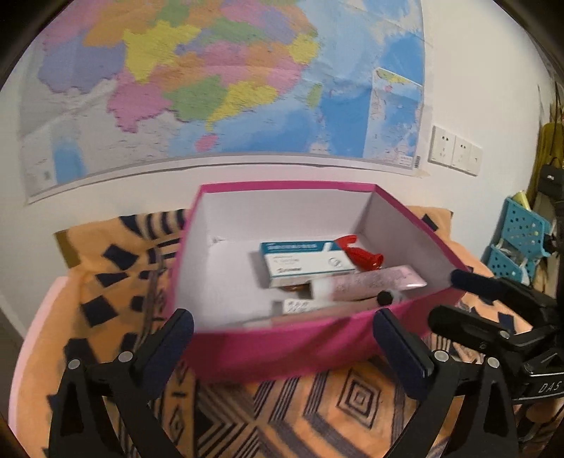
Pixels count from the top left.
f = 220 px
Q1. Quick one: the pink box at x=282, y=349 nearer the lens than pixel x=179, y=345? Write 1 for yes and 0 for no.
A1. 0

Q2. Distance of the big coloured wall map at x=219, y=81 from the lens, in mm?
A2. 246

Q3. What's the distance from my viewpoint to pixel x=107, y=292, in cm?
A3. 24.9

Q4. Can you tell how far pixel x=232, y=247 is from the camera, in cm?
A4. 34.5

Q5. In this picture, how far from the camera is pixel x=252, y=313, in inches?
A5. 9.8

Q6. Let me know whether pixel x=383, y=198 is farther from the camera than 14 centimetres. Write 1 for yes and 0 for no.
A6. 1

